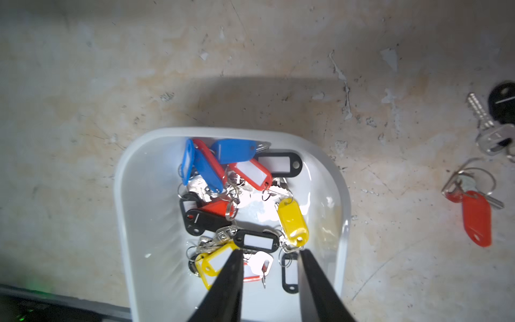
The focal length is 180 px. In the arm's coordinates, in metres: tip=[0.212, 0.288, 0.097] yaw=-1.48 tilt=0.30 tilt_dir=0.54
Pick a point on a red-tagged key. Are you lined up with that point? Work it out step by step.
Red-tagged key: at (476, 214)
Where the gripper would land: (275, 194)
Gap right in the image ≈ 0.177 m
Gap up in the image ≈ -0.007 m
Image right, in the arm's axes = (cos(yaw), sin(yaw)) = (cos(-1.48), sin(-1.48)) = (0.091, -0.996)
Image up, in the arm's axes = (-sin(yaw), cos(yaw)) = (0.996, 0.091)
Move = gap right × image right + gap up × image up = 0.177 × (0.091, -0.996) + (-0.007) × (0.996, 0.091) = (0.009, -0.177) m
Goal = tip + move = (0.212, 0.288) + (0.009, -0.177) = (0.221, 0.111) m
Distance to move = √(0.009² + (-0.177)²) = 0.177 m
Lined up (within 0.02 m)? 0.177 ≥ 0.02, so no
